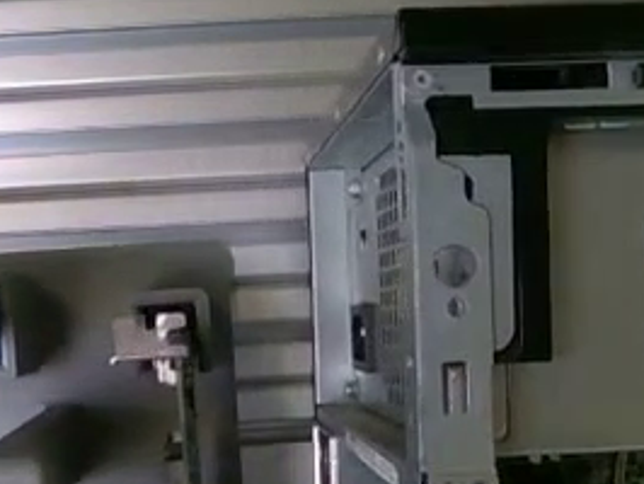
Looking at this photo, is pixel (582, 107) farther from the camera than pixel (177, 197)? (yes/no)
=> No.
Looking at this photo, is pixel (640, 286) farther from the camera than pixel (44, 340)? (yes/no)
=> No.
Looking at this photo, is pixel (10, 170) farther from the camera than pixel (577, 119)? (yes/no)
=> Yes.
